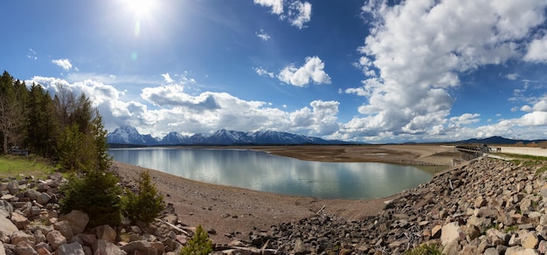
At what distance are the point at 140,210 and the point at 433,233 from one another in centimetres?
1855

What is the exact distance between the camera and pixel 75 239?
13031 mm

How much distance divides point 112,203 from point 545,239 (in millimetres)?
20577

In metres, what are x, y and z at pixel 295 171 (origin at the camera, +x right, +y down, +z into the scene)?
(5.70, 11.28, 71.44)

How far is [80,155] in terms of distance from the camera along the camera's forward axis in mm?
29859

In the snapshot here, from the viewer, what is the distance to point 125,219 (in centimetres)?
1691

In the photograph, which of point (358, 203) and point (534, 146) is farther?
point (534, 146)

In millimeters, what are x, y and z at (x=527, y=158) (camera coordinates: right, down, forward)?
(24768, 3027, 27266)

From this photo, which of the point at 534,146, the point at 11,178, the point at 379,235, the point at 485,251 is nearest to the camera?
the point at 485,251

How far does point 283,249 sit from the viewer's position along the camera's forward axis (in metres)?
19.9

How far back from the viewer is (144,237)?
16562 millimetres

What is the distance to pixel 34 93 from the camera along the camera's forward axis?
155 feet

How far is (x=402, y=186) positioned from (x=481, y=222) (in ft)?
119

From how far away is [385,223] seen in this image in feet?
74.8

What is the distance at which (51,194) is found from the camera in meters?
16.1

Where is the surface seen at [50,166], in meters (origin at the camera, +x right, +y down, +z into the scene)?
(-21.68, 3.78, 27.14)

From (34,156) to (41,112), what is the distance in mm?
10818

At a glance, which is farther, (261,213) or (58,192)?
(261,213)

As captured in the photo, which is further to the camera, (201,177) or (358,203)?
(201,177)

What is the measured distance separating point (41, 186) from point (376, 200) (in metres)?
33.5

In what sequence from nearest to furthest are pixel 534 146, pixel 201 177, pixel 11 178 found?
pixel 11 178 < pixel 534 146 < pixel 201 177

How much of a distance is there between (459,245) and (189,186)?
3919cm

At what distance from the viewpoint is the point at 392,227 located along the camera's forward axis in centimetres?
2216
